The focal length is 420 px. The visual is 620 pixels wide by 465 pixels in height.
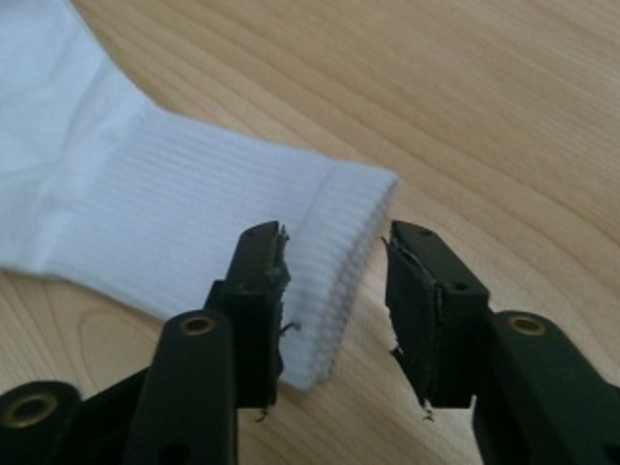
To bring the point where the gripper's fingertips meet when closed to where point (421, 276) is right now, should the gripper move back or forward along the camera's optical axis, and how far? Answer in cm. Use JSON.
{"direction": "back", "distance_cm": 3.1}

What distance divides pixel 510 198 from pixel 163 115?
0.14m

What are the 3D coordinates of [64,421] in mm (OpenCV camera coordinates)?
(-31, 24, 53)

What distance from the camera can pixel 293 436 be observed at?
126 mm

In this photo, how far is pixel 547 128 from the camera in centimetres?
15.8

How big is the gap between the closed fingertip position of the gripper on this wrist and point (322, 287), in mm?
11

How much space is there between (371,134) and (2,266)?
142mm

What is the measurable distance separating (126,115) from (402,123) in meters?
0.11

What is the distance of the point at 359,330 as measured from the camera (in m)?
0.13

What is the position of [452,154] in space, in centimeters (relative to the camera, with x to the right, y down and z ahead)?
(5.3, -2.9, 15.7)

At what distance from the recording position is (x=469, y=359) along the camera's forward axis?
76 mm

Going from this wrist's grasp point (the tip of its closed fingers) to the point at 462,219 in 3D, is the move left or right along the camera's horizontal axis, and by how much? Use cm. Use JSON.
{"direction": "right", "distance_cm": 4.7}

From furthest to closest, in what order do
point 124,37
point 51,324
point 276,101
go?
point 124,37, point 276,101, point 51,324

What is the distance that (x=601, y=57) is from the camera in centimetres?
16.9

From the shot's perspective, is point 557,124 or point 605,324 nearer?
point 605,324

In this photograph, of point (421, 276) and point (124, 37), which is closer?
point (421, 276)

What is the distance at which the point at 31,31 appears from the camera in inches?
7.62

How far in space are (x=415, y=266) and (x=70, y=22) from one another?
200 millimetres

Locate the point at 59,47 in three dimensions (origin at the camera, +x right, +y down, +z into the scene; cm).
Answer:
(-11.5, -8.5, 18.9)

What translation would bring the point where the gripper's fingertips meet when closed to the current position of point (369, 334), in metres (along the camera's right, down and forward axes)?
(0.012, 0.025, 0.018)

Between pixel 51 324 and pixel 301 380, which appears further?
pixel 51 324

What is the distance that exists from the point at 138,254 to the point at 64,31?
0.12m

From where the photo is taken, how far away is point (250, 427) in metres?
0.13

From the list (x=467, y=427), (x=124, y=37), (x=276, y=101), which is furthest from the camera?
(x=124, y=37)

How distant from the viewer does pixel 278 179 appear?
15.7 centimetres

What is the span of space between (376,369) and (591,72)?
14.2 cm

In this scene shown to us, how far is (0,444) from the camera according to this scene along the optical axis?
49 mm
